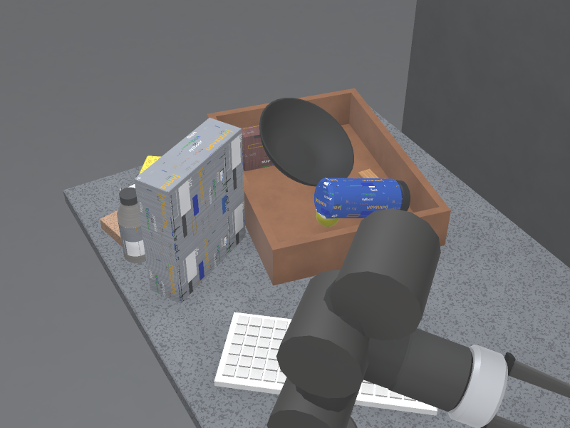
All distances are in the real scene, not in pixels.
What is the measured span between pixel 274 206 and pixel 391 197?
0.213m

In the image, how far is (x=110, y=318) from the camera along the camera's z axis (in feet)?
7.010

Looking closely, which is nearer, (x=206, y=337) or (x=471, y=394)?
(x=471, y=394)

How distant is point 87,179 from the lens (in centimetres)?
261.9

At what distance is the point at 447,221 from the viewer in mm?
1269

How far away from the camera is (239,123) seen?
1.494 meters

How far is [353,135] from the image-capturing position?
1.547 metres

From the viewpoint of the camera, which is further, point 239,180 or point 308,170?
point 308,170

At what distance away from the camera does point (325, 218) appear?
1308 mm

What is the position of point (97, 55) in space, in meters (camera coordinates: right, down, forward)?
(-0.782, -0.663, 3.280)

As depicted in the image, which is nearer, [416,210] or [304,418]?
[304,418]

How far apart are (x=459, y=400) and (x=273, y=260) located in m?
0.477

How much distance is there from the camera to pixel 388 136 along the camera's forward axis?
1.417 metres

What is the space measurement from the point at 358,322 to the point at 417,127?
1.065 m

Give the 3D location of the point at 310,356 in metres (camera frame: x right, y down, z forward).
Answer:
(0.024, 0.137, 0.757)

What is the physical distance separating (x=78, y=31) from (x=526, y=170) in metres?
2.496

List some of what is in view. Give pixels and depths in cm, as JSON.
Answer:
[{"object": "jar", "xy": [359, 197], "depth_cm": 126.3}, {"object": "bottle", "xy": [130, 227], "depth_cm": 121.8}]

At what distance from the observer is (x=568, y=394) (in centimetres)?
79.0
